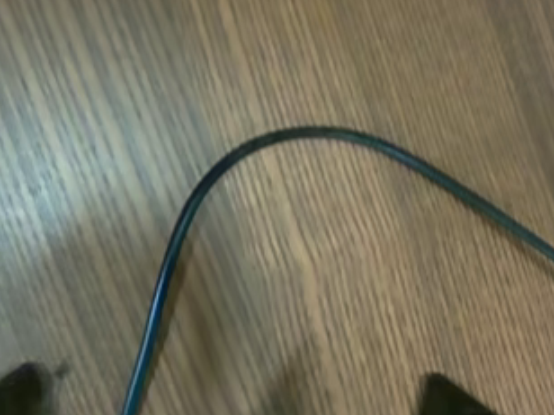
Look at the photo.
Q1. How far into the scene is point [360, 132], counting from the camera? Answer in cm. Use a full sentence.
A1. Measured from the camera, point [360, 132] is 18.0cm away.

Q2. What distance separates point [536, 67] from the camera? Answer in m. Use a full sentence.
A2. The distance between the lens and point [536, 67] is 0.202m.

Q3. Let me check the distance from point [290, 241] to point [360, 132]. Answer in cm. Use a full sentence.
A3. Point [360, 132] lies at a distance from point [290, 241] of about 4.0cm.

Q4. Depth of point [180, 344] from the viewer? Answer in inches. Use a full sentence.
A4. Looking through the camera, point [180, 344] is about 6.4in away.

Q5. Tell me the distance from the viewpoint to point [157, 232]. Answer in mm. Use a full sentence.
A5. From where the picture was taken, point [157, 232] is about 161mm away.

